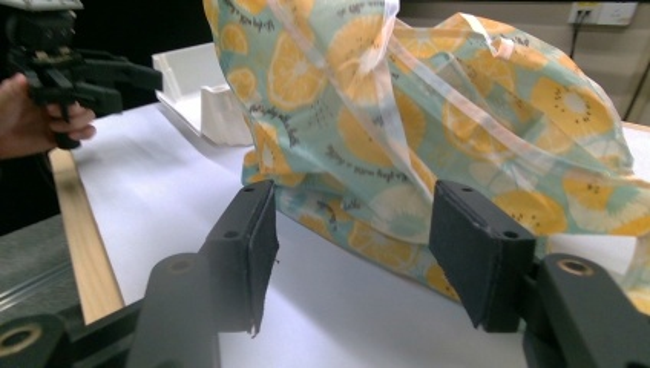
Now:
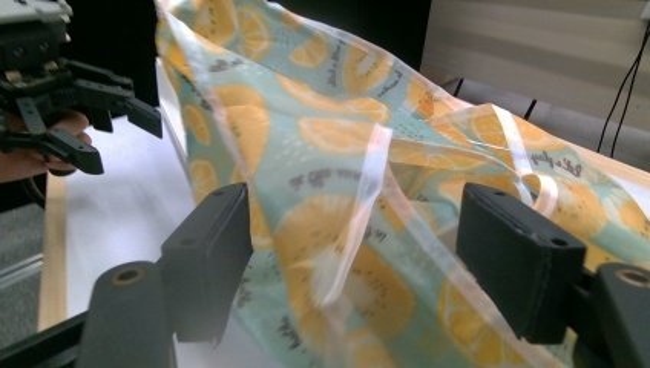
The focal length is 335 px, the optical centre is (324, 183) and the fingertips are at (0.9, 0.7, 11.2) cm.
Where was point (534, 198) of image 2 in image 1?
[496, 49]
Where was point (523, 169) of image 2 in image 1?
[490, 41]
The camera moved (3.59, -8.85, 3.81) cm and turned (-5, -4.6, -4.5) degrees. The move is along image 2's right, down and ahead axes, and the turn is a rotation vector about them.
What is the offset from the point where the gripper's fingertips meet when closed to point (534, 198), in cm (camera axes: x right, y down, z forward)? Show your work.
Match in image 1: (496, 49)
Lens distortion: small
Without the rotation = (496, 49) rotated by (5, 4.6, 4.5) degrees = (552, 23)
Parallax in y = 23 − 198 = -175 px
Pixels from centre = 23 − 183 = -160 px
Depth = (focal length × move down − pixels from centre × move ahead) ÷ parallax = (335 × (-8.85) − (-160) × 3.81) ÷ (-175) = (-2964.75 − (-609.6)) ÷ (-175) = -2355.15 ÷ (-175) = 13.5 cm
Right of the camera = (x − centre x) × depth ÷ focal length = (534 − 324) × 13.5 ÷ 335 = 8.5 cm
Down from the camera = (y − centre y) × depth ÷ focal length = (198 − 183) × 13.5 ÷ 335 = 0.6 cm
Offset = (right, down, depth) − fingertips = (8.5, 0.6, 13.5) − (0.9, 0.7, 11.2) = (7.6, -0.1, 2.3) cm
Would the fingertips close on that exact spot? no
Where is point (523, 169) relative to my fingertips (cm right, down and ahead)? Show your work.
Match in image 1: (490, 41)
Lens distortion: small
Without the rotation = (490, 41) rotated by (5, 4.6, 4.5) degrees = (546, 13)
Parallax in y = 13 − 169 = -156 px
Pixels from centre = 13 − 183 = -170 px
Depth = (focal length × move down − pixels from centre × move ahead) ÷ parallax = (335 × (-8.85) − (-170) × 3.81) ÷ (-156) = (-2964.75 − (-647.7)) ÷ (-156) = -2317.05 ÷ (-156) = 14.9 cm
Right of the camera = (x − centre x) × depth ÷ focal length = (523 − 324) × 14.9 ÷ 335 = 8.9 cm
Down from the camera = (y − centre y) × depth ÷ focal length = (169 − 183) × 14.9 ÷ 335 = -0.6 cm
Offset = (right, down, depth) − fingertips = (8.9, -0.6, 14.9) − (0.9, 0.7, 11.2) = (8.0, -1.3, 3.7) cm
Would the fingertips close on that exact spot? no
